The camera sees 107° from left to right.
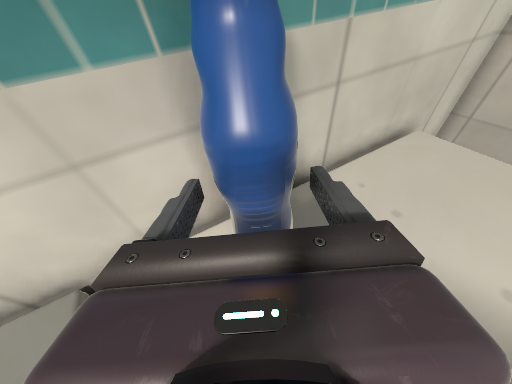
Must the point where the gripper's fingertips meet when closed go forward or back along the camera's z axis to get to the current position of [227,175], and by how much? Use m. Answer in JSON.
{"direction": "back", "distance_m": 0.053}

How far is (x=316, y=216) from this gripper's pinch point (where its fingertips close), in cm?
14.3

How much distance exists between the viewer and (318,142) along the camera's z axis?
0.976 feet

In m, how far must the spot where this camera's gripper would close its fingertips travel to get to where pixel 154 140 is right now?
0.11

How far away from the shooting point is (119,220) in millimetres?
218

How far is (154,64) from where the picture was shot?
0.15 metres

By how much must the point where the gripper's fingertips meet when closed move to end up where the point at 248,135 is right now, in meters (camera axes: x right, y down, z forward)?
(-0.003, -0.020, -0.069)

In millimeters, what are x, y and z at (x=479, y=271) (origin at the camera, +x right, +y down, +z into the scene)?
(235, 84, 200)

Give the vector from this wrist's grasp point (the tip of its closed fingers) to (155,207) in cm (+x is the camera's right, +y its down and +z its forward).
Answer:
(-12.1, 2.7, 6.6)

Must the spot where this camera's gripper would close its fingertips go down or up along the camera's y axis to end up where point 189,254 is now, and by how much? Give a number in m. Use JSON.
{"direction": "down", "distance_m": 0.031}

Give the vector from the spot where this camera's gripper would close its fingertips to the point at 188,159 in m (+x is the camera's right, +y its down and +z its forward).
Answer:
(-0.075, -0.028, 0.049)

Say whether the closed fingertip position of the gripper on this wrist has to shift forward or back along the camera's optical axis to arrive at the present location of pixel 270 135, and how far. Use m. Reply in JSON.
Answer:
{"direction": "back", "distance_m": 0.068}

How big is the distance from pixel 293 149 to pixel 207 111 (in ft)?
0.17

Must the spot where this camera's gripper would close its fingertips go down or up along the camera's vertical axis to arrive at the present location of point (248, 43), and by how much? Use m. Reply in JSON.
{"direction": "up", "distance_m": 0.060}

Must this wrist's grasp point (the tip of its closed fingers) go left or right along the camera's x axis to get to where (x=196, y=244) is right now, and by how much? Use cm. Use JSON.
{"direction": "left", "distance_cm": 2.3}

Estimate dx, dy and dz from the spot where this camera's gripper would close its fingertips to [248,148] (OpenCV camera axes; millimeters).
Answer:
(-3, -14, -67)

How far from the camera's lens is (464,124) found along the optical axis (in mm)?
441

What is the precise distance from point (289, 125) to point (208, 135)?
0.04 m

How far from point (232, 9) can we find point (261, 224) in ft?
0.42

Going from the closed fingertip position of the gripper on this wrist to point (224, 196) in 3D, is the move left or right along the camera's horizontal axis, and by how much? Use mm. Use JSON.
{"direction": "left", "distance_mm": 22}
